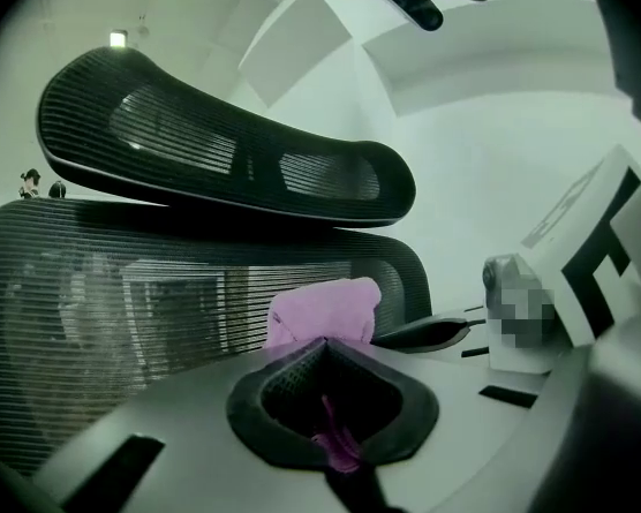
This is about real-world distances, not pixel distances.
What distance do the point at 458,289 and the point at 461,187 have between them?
23.9 centimetres

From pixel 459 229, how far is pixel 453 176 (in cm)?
12.6

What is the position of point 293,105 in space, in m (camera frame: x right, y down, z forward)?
(-0.085, -0.470, 0.439)

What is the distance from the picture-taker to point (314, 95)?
0.374m

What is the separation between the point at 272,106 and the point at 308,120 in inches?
12.02

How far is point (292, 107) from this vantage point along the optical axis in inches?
17.48

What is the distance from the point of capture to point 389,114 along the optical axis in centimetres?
38.1

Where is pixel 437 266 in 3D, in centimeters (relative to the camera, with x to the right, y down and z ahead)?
(28.2, 2.5, 37.3)

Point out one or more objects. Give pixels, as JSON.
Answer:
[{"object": "cloth", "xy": [324, 310]}]

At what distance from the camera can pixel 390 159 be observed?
235 mm

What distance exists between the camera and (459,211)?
332mm

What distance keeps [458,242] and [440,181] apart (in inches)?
5.97

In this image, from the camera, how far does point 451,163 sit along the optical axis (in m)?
0.326

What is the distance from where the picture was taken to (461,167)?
31.2 centimetres

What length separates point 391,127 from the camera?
15.22 inches
